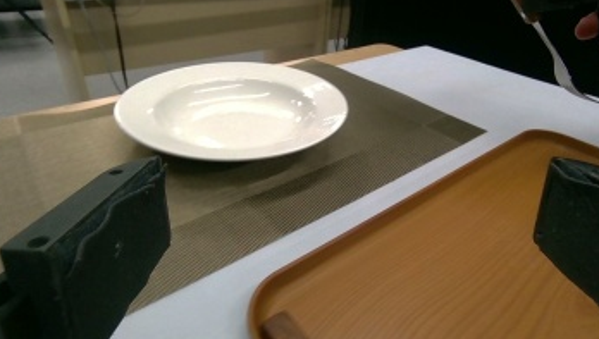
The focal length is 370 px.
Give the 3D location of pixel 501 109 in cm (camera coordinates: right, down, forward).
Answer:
(25.7, -7.7, 46.2)

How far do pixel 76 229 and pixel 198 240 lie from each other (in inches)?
7.84

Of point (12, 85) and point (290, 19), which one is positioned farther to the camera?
point (12, 85)

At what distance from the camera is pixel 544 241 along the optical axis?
0.09m

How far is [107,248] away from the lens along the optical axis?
0.07 metres

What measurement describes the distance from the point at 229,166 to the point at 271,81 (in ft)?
0.45

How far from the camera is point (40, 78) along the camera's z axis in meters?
2.23

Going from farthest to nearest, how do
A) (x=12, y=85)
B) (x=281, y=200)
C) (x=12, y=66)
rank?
1. (x=12, y=66)
2. (x=12, y=85)
3. (x=281, y=200)

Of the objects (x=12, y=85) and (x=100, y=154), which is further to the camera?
(x=12, y=85)

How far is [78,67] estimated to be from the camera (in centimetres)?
140.0

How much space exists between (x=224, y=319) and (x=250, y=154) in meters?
0.12

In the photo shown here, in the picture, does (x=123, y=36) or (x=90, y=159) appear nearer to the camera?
(x=90, y=159)

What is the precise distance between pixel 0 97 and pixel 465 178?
96.11 inches

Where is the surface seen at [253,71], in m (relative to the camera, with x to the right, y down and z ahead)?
(-0.053, -0.115, 0.436)

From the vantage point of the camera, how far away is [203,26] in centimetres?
159.0

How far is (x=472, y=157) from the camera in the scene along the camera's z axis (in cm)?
36.1

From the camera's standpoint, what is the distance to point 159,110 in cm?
35.9

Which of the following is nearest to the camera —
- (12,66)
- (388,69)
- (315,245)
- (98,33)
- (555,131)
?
(315,245)

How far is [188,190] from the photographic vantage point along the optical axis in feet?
0.98

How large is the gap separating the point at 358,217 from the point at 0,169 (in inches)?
11.43

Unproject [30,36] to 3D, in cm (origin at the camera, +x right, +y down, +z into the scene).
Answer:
(-207.1, -102.2, 290.4)

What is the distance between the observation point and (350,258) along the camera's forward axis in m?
0.24

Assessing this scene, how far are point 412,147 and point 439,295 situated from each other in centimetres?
18.3
